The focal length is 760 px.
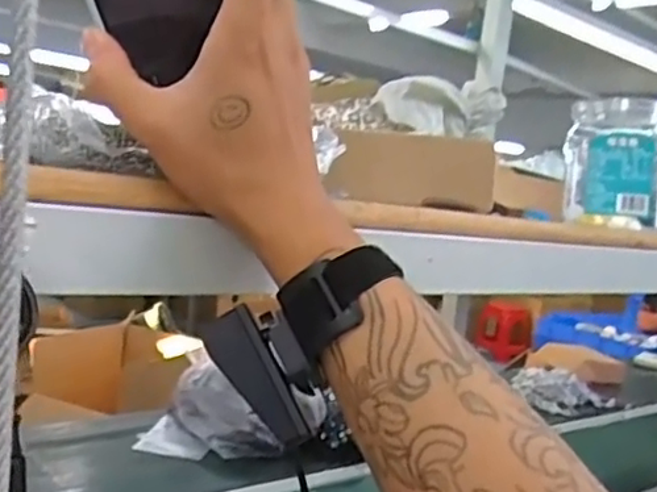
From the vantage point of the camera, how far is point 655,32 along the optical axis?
251.5 centimetres

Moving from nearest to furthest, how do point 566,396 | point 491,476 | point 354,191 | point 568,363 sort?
1. point 491,476
2. point 354,191
3. point 566,396
4. point 568,363

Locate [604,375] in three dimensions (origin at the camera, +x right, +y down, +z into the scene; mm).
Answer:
(974, 457, 2659)

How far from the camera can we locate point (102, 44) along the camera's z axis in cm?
36.2

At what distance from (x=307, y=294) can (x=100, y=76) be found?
14.0 centimetres

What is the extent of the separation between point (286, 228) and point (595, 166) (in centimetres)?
51.1

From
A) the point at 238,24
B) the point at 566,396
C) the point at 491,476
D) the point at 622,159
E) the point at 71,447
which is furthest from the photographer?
the point at 566,396

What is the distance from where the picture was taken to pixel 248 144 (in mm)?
352

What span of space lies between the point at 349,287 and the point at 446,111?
2.544 feet

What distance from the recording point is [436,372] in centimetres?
31.0

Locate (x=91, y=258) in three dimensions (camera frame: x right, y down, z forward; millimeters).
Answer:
(-112, 6, 359)

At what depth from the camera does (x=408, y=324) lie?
32.6cm

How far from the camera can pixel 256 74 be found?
0.349m

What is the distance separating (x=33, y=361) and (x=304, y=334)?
8.432 feet

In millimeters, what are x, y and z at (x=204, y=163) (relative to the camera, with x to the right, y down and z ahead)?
(-57, -38, 352)

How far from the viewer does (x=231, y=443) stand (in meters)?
1.470

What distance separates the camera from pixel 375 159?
1.820ft

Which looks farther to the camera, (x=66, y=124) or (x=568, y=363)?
(x=568, y=363)

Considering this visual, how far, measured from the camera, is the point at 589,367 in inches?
104.54

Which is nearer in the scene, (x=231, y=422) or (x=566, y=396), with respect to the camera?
(x=231, y=422)

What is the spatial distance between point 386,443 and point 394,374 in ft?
0.093

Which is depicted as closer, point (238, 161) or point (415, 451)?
point (415, 451)

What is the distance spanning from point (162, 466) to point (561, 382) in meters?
1.308
